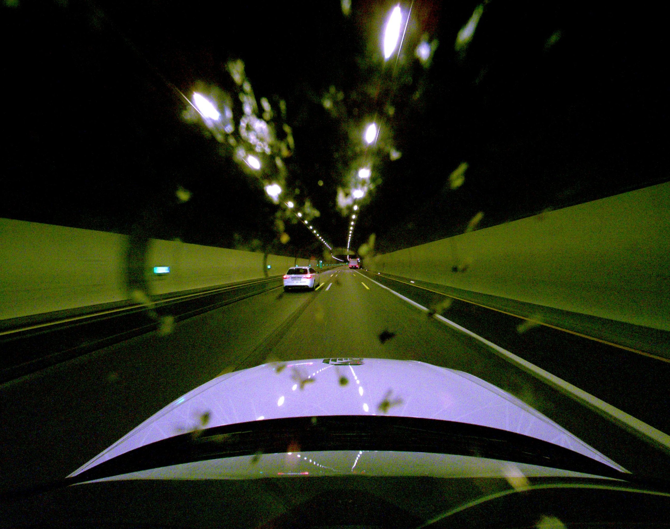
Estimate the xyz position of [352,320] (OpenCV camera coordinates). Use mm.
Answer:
(348, 1544, 6867)

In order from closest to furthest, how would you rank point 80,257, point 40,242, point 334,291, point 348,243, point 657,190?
point 657,190, point 40,242, point 80,257, point 334,291, point 348,243

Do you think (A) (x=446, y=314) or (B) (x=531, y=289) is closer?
(A) (x=446, y=314)

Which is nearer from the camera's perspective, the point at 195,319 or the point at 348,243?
the point at 195,319

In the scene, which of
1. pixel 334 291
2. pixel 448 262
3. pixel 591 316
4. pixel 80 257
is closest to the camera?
pixel 591 316

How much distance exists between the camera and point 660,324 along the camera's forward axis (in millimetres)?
5090

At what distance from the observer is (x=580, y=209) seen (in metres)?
6.91

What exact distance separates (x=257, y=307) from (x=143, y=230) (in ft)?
26.7

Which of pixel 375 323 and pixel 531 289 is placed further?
pixel 531 289

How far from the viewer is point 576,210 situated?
23.0 feet

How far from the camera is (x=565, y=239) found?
755 cm

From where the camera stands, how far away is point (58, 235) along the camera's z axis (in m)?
8.81

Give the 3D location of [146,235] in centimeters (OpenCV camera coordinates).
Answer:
(-972, -135, 1262)

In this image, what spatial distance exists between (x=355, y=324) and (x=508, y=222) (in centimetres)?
781

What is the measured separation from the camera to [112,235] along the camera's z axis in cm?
1076

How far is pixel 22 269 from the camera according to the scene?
7.93 meters

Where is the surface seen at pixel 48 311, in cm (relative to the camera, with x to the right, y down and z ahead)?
(-975, 160, 839)

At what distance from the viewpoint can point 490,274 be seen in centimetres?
1133

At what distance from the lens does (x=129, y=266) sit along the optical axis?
1182 centimetres

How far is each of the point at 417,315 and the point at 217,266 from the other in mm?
17701

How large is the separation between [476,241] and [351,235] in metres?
39.9

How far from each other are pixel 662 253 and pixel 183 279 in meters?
19.6

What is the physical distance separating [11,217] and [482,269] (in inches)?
683
